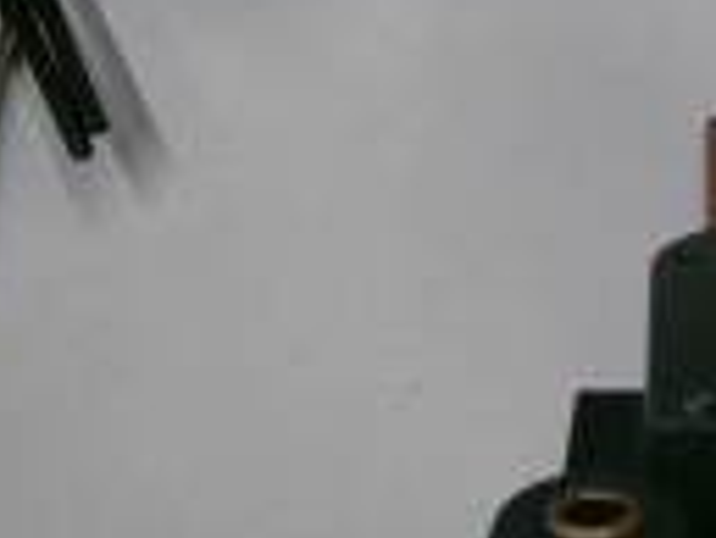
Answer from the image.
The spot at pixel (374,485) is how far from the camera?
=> 20.4 cm
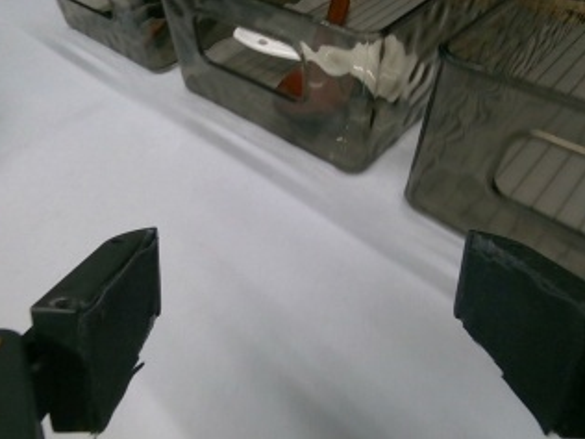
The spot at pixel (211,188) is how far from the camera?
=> 21.6 cm
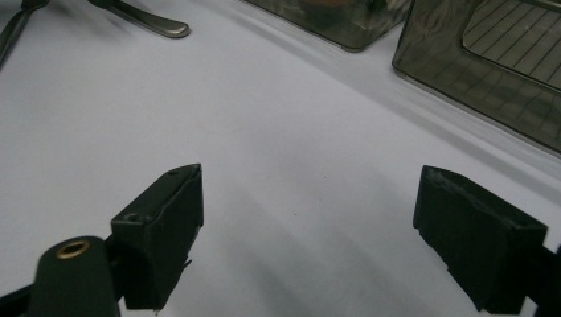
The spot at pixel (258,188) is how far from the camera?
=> 14.6 cm
